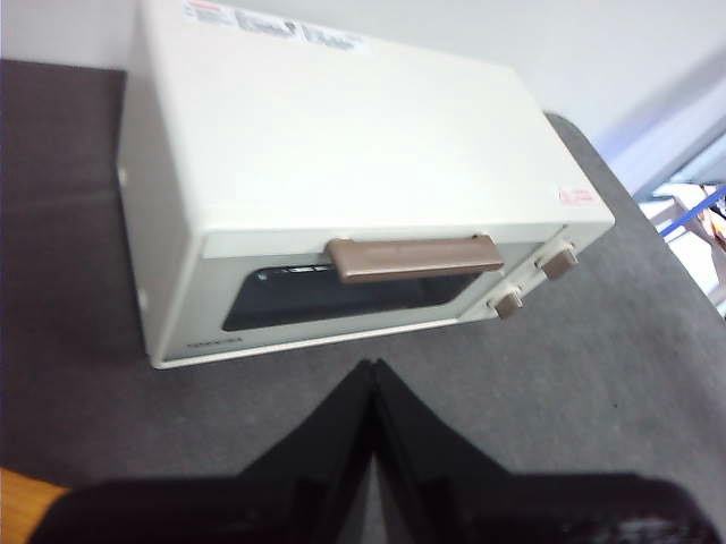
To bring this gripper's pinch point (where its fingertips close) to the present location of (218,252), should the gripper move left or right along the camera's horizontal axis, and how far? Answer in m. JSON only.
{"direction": "left", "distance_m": 0.086}

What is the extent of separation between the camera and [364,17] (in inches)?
26.02

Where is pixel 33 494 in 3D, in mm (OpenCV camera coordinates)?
(-200, 132, 305)

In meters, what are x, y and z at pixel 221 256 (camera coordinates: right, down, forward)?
(-0.084, -0.009, 0.290)

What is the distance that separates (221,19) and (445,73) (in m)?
0.201

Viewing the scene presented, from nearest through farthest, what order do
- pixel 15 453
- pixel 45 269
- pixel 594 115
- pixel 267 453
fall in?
pixel 267 453 → pixel 15 453 → pixel 45 269 → pixel 594 115

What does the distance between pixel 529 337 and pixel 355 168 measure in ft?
1.237

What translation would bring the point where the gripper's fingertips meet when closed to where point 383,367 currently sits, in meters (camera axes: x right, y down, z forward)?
(0.002, -0.007, 0.001)

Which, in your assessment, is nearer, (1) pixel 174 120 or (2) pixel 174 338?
(1) pixel 174 120

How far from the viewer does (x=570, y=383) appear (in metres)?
0.608

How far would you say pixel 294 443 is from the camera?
8.8cm

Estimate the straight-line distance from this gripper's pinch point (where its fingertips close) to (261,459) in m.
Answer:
0.043

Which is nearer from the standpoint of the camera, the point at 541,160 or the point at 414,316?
the point at 541,160

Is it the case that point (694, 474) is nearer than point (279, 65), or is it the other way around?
point (279, 65)

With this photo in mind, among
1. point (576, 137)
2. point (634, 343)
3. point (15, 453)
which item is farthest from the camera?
point (576, 137)

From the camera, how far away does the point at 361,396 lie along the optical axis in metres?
0.107

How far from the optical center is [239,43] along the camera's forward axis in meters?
0.367

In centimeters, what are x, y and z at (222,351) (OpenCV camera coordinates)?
(-12.0, 6.4, 41.8)

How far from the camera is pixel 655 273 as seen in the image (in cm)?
83.2

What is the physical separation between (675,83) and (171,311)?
1197 millimetres

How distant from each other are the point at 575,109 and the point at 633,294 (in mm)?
457

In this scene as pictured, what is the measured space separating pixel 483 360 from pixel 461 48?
47.8 cm

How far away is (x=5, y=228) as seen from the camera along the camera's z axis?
43.6 cm

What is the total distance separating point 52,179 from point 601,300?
68.0cm

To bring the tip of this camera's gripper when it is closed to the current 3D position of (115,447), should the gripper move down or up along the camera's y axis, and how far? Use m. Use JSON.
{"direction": "down", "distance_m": 0.097}

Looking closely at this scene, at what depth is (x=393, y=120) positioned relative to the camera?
1.293ft

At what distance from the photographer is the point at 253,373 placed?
45.3 centimetres
